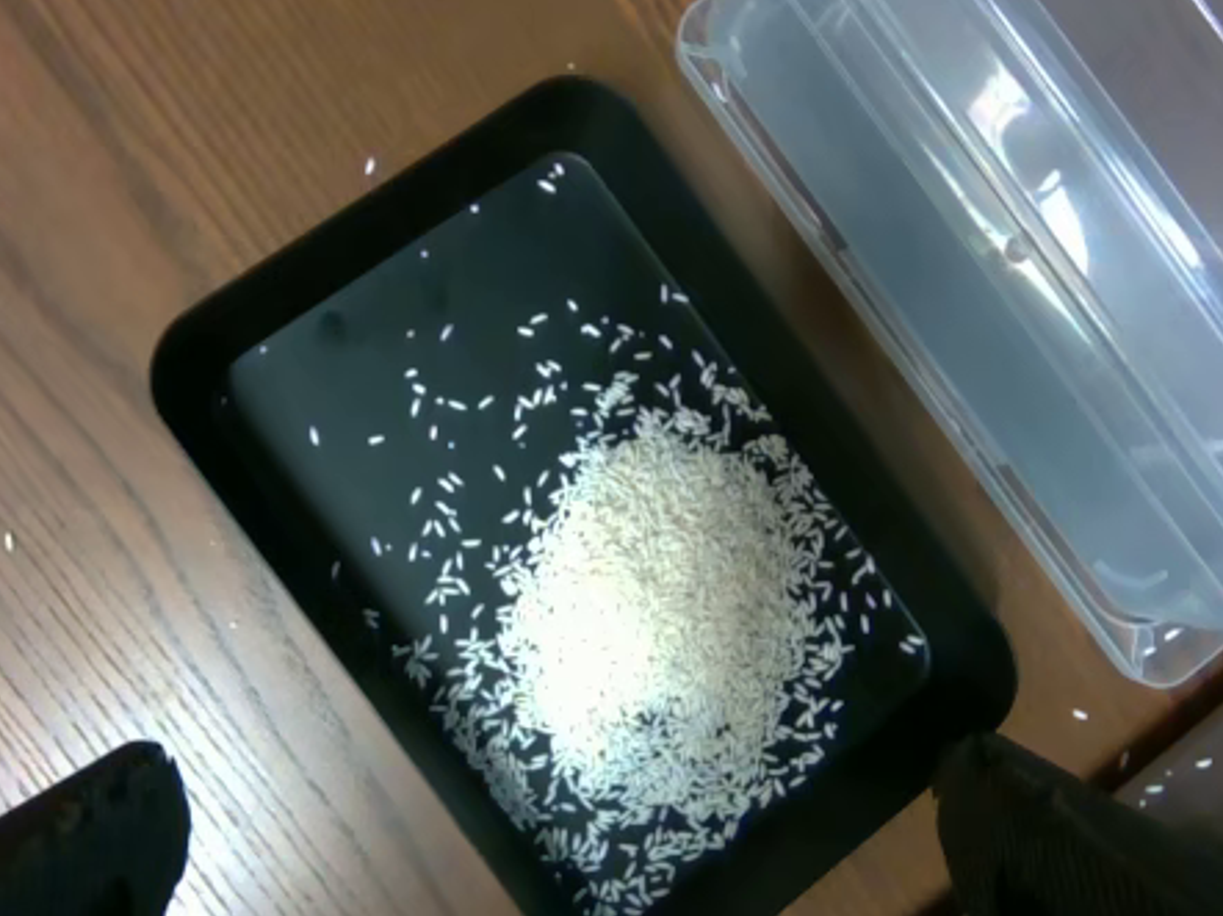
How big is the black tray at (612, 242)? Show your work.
Actual size ≈ 29.3 cm
Edge pixels: (355, 206), (829, 864)
Apparent size = sqrt((829 - 355)^2 + (864 - 206)^2) = 811 px
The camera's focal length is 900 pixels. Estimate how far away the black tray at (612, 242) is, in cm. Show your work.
Distance from the camera = focal length * actual size / apparent size = 900 * 29.3 / 811 = 32.5 cm
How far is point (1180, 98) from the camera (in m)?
0.37
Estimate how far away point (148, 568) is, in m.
0.32
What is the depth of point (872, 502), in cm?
32.8
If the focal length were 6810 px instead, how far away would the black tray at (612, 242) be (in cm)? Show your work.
Distance from the camera = focal length * actual size / apparent size = 6810 * 29.3 / 811 = 246.0 cm
